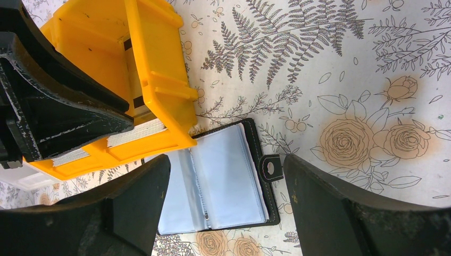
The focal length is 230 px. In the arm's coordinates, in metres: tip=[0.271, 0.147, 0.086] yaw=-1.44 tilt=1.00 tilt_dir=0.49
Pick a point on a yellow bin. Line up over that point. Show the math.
Yellow bin: pixel (90, 29)
Where the gripper would land: (267, 152)
Gap right in the picture ~ -0.194 m
Gap up in the picture ~ 0.141 m
Picture right, in the arm's axes = (cos(yaw), sin(yaw)) = (cos(-1.44), sin(-1.44)) = (0.130, -0.991)
Picture up, in the arm's axes = (-sin(yaw), cos(yaw)) = (0.991, 0.130)
Move = gap right * picture right + gap up * picture up = -0.194 * (0.130, -0.991) + 0.141 * (0.991, 0.130) = (0.115, 0.211) m
Target = tip + move = (0.271, 0.147) + (0.115, 0.211) = (0.386, 0.358) m
Length of the move = sqrt(0.115**2 + 0.211**2) = 0.240 m
Already lined up (within 0.02 m)? 0.240 >= 0.02, so no
